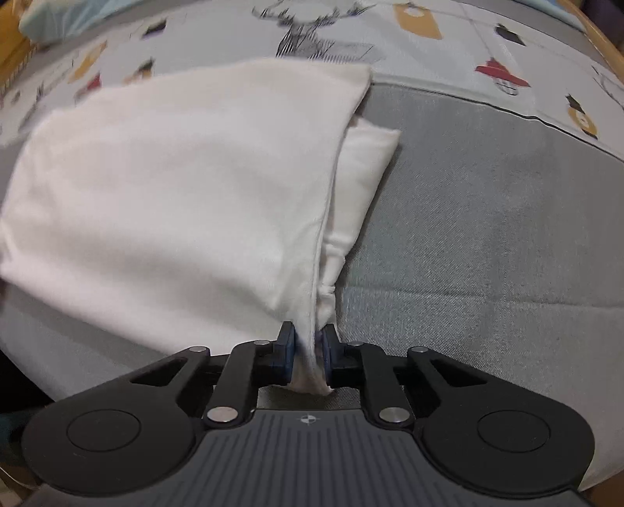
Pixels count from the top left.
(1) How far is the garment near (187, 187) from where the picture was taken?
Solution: Approximately 20.0 cm
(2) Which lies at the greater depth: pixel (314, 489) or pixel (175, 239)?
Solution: Pixel (175, 239)
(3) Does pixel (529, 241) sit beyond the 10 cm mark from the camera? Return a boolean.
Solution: True
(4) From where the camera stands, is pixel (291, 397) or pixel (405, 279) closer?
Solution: Pixel (291, 397)
